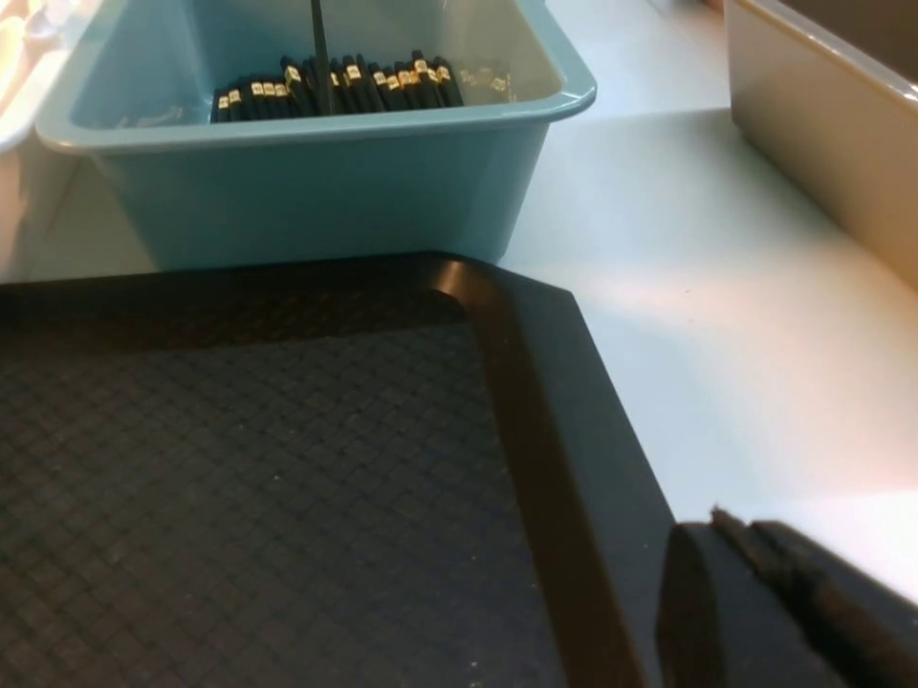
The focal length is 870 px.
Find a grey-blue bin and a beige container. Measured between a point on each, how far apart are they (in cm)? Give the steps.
Grey-blue bin: pixel (392, 182), depth ~ 36.4 cm
Beige container: pixel (842, 63), depth ~ 37.6 cm
Gap in the image plane ~ 20.1 cm
Depth gap = 37.6 - 36.4 = 1.2 cm
Total distance = sqrt(gap in the image plane**2 + depth gap**2) = sqrt(20.1**2 + 1.2**2) = 20.1 cm
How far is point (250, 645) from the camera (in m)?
0.253
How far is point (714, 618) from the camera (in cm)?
9.0
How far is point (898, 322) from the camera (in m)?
0.385
